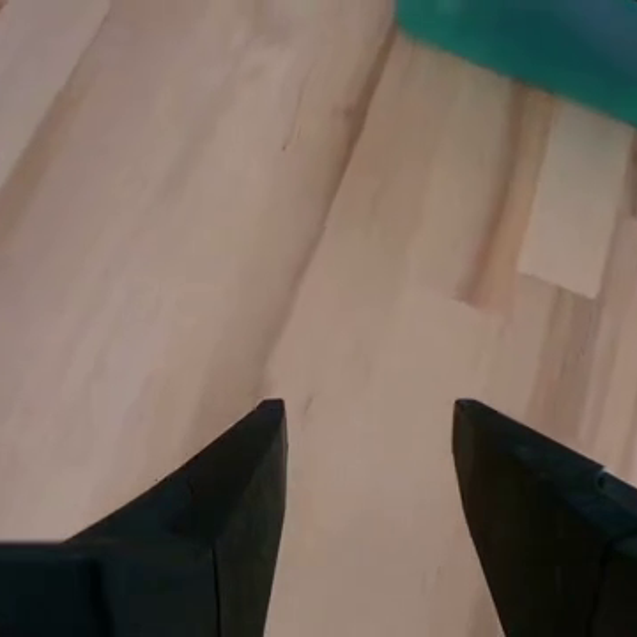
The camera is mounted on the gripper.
side offset from the fingertips to the teal tray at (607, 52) = right by 12 cm
the teal tray offset from fingertips along pointing direction = 20 cm
